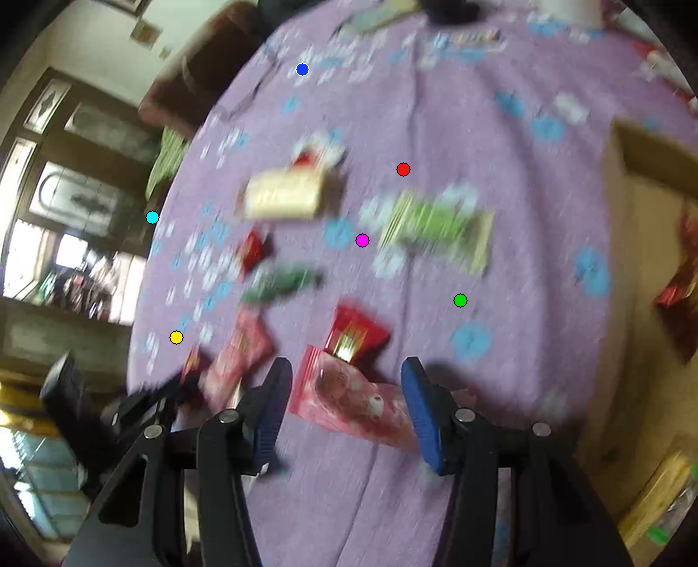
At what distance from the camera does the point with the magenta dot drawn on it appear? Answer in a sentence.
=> The scene depth at the point with the magenta dot drawn on it is 166mm.
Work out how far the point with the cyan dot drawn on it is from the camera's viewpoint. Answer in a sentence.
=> The camera's distance to the point with the cyan dot drawn on it comes out to 2443mm.
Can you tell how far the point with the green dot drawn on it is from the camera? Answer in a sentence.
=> The scene depth at the point with the green dot drawn on it is 129mm.
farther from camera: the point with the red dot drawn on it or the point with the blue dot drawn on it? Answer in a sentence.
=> For the point with the red dot drawn on it versus the point with the blue dot drawn on it, the deeper object is the point with the blue dot drawn on it.
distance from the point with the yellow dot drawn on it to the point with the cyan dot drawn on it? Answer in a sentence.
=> The Euclidean distance from the point with the yellow dot drawn on it to the point with the cyan dot drawn on it measures 3159mm.
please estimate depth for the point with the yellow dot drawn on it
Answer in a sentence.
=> Relative to the camera, the point with the yellow dot drawn on it sits at a depth of 267mm.
